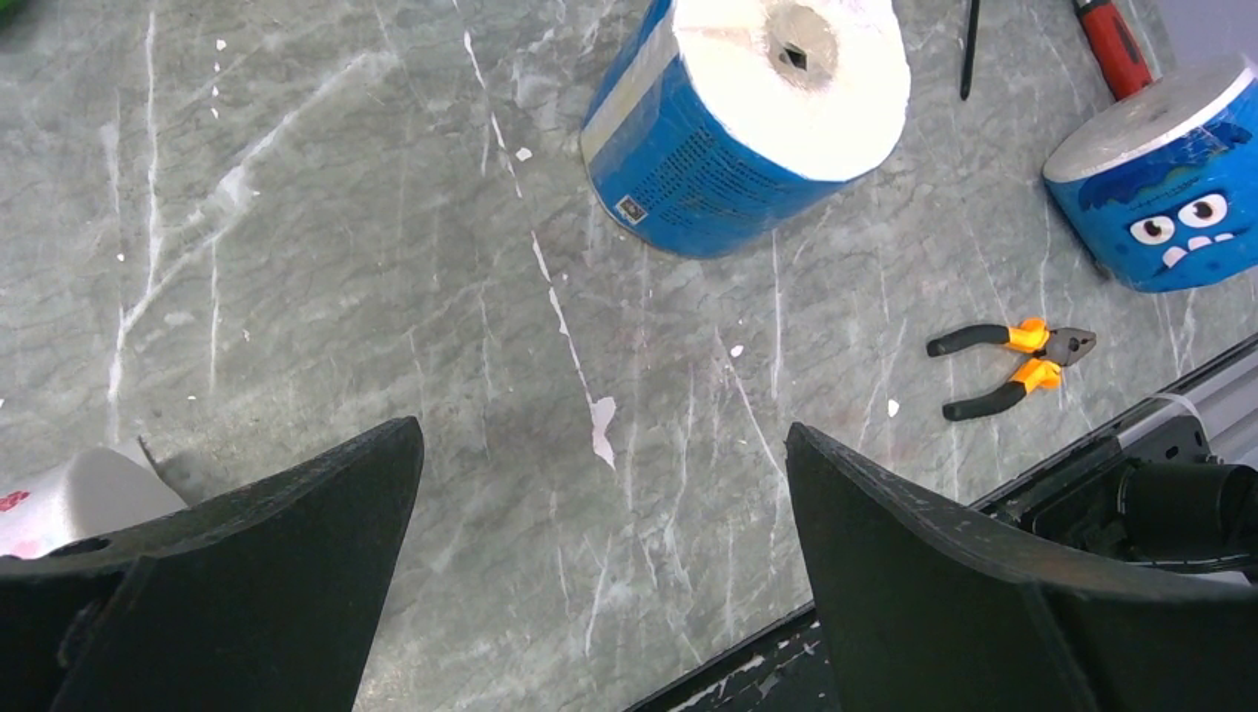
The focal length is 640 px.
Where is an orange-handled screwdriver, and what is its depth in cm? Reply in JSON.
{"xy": [1111, 40], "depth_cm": 48.3}
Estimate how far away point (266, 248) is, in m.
0.254
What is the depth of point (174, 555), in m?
0.070
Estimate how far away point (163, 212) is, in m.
0.242
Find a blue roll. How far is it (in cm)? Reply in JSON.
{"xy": [745, 117], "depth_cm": 22.6}
